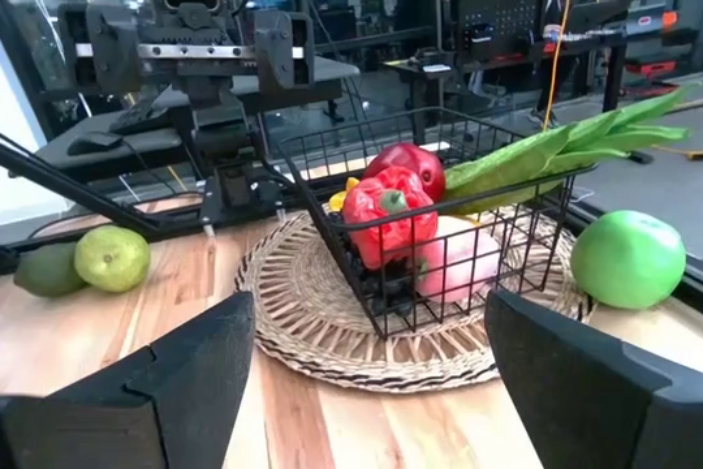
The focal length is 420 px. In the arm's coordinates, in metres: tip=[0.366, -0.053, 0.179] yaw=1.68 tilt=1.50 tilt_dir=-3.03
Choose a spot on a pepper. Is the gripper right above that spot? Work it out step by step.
Pepper: pixel (384, 210)
Where the gripper would land: below the picture
Error right in the picture ≈ 0.018 m
Error up in the picture ≈ 0.202 m
Picture right, in the arm's axes = (cos(yaw), sin(yaw)) = (cos(1.68), sin(1.68)) = (-0.109, 0.994)
Picture up, in the arm's axes = (-sin(yaw), cos(yaw)) = (-0.994, -0.109)
Move = error right × picture right + error up × picture up = 0.018 × (-0.109, 0.994) + 0.202 × (-0.994, -0.109) = (-0.203, -0.004) m
New position = tip + move = (0.366, -0.053) + (-0.203, -0.004) = (0.163, -0.057) m
Length of the move = √((-0.203)² + (-0.004)²) = 0.203 m
Lined up (within 0.02 m)? 0.203 ≥ 0.02, so no
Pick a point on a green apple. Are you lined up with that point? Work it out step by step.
Green apple: pixel (628, 258)
Where the gripper would land: below the picture
Error right in the picture ≈ 0.207 m
Error up in the picture ≈ 0.204 m
Picture right, in the arm's axes = (cos(yaw), sin(yaw)) = (cos(1.68), sin(1.68)) = (-0.109, 0.994)
Picture up, in the arm's axes = (-sin(yaw), cos(yaw)) = (-0.994, -0.109)
Move = error right × picture right + error up × picture up = 0.207 × (-0.109, 0.994) + 0.204 × (-0.994, -0.109) = (-0.225, 0.184) m
New position = tip + move = (0.366, -0.053) + (-0.225, 0.184) = (0.141, 0.131) m
Length of the move = √((-0.225)² + 0.184²) = 0.291 m
Lined up (within 0.02 m)? 0.291 ≥ 0.02, so no
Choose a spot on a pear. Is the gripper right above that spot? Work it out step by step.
Pear: pixel (112, 257)
Where the gripper would land: below the picture
Error right in the picture ≈ -0.279 m
Error up in the picture ≈ 0.324 m
Picture right, in the arm's axes = (cos(yaw), sin(yaw)) = (cos(1.68), sin(1.68)) = (-0.109, 0.994)
Picture up, in the arm's axes = (-sin(yaw), cos(yaw)) = (-0.994, -0.109)
Move = error right × picture right + error up × picture up = -0.279 × (-0.109, 0.994) + 0.324 × (-0.994, -0.109) = (-0.292, -0.313) m
New position = tip + move = (0.366, -0.053) + (-0.292, -0.313) = (0.074, -0.366) m
Length of the move = √((-0.292)² + (-0.313)²) = 0.428 m
Lined up (within 0.02 m)? 0.428 ≥ 0.02, so no
